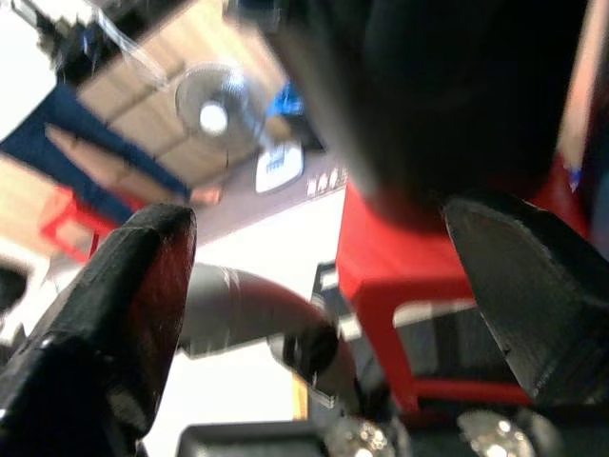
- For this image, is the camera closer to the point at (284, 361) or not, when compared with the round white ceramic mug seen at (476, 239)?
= no round white ceramic mug in view
- what depth is the point at (129, 268) at
(in mm) Number only.
= 64
- Locate a red plastic stool and estimate the distance from the camera (mm).
= (399, 256), 449 millimeters
- Estimate how far from the lens the point at (219, 281) is. (in mm) Number only.
= 417
